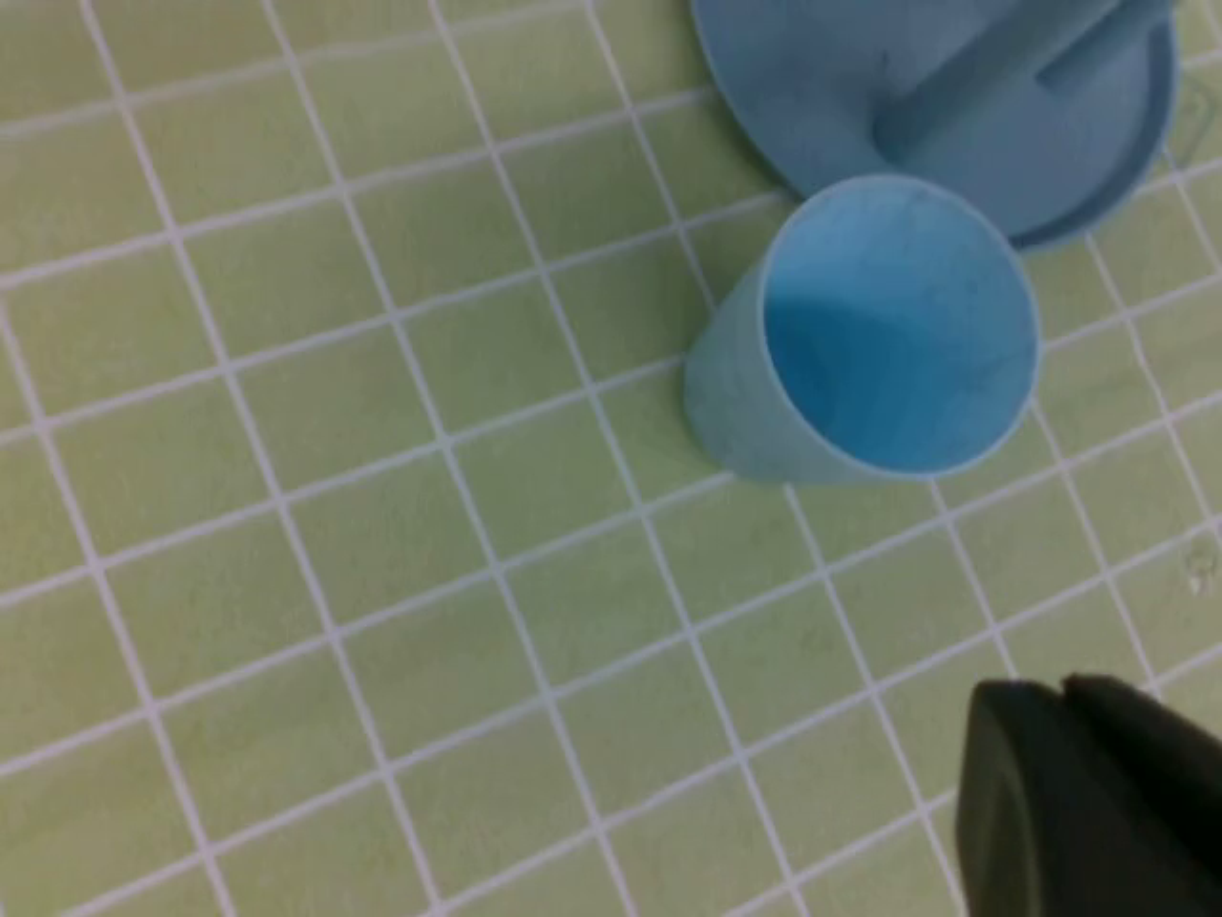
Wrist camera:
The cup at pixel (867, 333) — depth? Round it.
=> ~14 inches
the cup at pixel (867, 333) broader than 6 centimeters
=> yes
